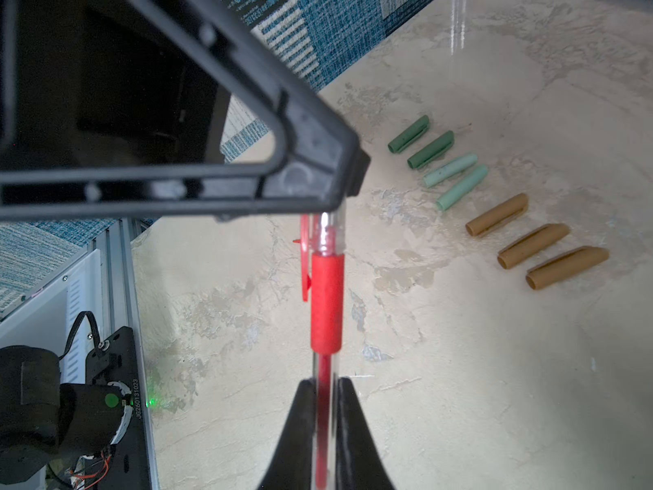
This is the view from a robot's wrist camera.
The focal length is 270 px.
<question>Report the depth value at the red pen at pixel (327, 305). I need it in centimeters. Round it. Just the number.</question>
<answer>8</answer>
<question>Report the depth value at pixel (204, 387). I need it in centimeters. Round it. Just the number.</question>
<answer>30</answer>
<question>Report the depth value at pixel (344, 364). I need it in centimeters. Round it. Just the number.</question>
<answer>26</answer>
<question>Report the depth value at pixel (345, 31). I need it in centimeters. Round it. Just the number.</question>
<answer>48</answer>
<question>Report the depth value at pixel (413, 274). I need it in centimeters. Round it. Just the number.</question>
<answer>27</answer>
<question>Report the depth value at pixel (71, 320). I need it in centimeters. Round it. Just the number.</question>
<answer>43</answer>
